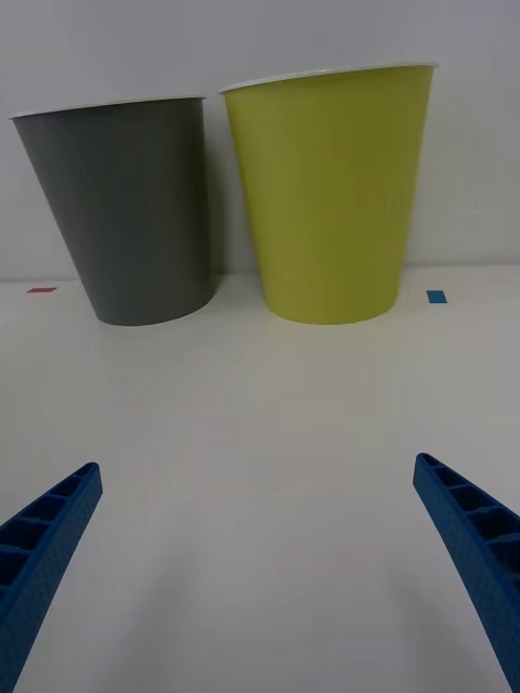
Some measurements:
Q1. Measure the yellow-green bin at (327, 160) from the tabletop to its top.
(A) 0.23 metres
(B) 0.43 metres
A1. A

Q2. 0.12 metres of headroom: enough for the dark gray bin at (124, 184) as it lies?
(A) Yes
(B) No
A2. B

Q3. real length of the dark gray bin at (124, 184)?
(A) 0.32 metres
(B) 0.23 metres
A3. B

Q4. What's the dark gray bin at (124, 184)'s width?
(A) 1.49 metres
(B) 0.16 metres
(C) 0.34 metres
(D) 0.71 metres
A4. B

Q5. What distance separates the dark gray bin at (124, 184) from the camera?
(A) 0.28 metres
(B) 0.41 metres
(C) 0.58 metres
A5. B

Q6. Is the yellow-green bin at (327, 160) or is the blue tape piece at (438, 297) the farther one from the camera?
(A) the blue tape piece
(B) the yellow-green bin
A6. A

